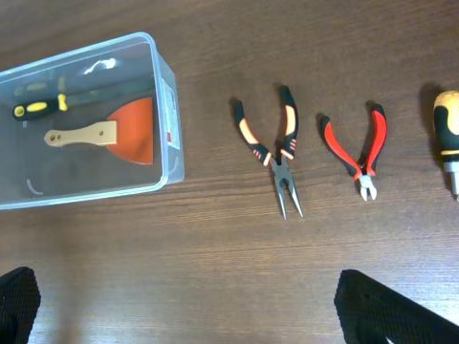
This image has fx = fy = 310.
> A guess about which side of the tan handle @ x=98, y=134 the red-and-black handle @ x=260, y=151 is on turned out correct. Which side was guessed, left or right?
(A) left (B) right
B
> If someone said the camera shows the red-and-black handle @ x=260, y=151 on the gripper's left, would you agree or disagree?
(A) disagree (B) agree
A
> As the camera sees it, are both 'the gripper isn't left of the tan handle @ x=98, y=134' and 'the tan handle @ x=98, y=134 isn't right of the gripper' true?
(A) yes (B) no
A
